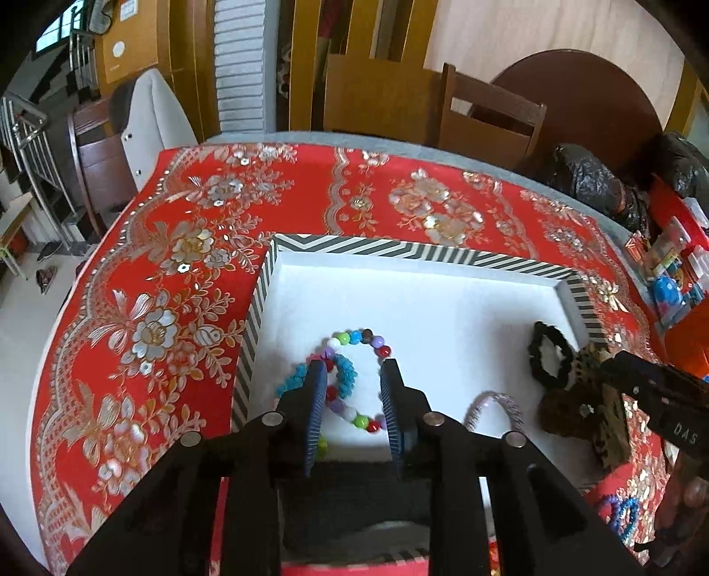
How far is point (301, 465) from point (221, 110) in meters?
1.112

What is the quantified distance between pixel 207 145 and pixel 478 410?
0.497 m

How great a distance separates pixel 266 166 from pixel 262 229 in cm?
14.3

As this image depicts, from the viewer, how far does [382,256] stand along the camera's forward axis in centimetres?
23.4

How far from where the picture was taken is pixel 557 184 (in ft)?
2.004

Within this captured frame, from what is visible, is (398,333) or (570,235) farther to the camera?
(570,235)

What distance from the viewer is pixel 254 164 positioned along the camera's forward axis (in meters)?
0.346

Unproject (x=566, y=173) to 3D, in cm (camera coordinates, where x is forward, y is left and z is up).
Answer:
(56.5, -62.9, 36.8)

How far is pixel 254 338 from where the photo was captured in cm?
17.0

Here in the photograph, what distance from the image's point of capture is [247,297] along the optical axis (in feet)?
0.719

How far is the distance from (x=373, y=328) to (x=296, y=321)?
0.061 m

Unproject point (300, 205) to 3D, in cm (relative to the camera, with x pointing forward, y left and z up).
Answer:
(29.8, 6.3, 10.6)

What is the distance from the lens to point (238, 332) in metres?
0.200

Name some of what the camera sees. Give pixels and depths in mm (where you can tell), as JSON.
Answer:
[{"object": "white-floored tray", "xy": [442, 262], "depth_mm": 241}, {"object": "wooden chair", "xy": [489, 118], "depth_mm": 760}, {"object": "teal beaded bracelet", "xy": [343, 370]}, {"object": "red floral tablecloth", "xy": [177, 248], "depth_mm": 241}, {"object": "pale pink ring-shaped bangle", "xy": [491, 406]}]

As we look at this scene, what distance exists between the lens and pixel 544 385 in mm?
195

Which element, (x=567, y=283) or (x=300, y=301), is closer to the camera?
(x=300, y=301)

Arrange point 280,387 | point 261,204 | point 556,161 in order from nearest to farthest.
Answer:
point 280,387 < point 261,204 < point 556,161

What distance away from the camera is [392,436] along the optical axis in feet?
0.273
